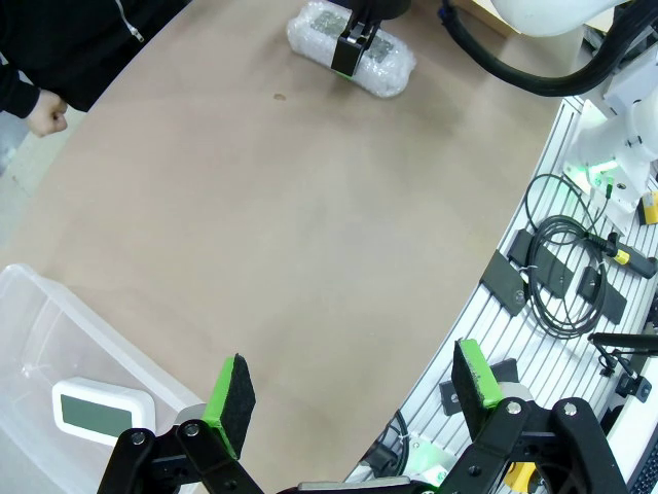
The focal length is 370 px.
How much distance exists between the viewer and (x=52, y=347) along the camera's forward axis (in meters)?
0.41

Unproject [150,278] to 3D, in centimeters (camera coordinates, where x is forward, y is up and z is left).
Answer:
(43.2, -3.4, 22.4)

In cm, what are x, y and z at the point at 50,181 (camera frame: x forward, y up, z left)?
(43.3, 10.2, 40.8)

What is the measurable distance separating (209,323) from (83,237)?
215 millimetres

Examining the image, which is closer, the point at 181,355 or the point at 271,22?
the point at 181,355

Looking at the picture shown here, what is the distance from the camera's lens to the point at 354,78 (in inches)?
18.37

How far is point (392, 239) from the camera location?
1.516 ft

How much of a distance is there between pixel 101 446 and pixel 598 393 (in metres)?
0.92

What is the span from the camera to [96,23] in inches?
15.91

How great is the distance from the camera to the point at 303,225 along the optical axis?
1.494ft

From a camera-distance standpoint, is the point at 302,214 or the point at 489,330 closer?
the point at 302,214

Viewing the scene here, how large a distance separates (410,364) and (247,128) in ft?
1.21

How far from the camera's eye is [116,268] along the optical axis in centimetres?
43.0

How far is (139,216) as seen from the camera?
440 mm

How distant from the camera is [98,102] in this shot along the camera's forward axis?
0.45m

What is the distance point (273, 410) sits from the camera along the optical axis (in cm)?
42.8

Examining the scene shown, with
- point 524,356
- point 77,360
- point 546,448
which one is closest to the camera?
point 546,448

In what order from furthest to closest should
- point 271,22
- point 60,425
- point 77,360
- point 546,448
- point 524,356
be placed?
1. point 524,356
2. point 271,22
3. point 77,360
4. point 60,425
5. point 546,448

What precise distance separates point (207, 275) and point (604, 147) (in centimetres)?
75.6

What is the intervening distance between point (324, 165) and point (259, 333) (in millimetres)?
225

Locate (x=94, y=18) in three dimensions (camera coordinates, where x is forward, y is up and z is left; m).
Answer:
(0.394, 0.346, 0.347)

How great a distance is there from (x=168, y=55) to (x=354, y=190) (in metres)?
0.35

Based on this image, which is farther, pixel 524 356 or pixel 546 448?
pixel 524 356
